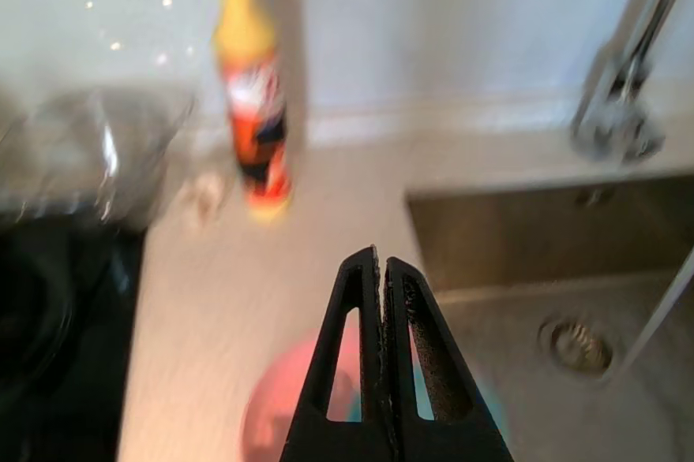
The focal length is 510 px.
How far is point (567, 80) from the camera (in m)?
0.625
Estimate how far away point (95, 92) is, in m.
0.538
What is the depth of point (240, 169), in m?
0.512
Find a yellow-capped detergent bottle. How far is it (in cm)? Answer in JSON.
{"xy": [245, 32], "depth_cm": 39.5}
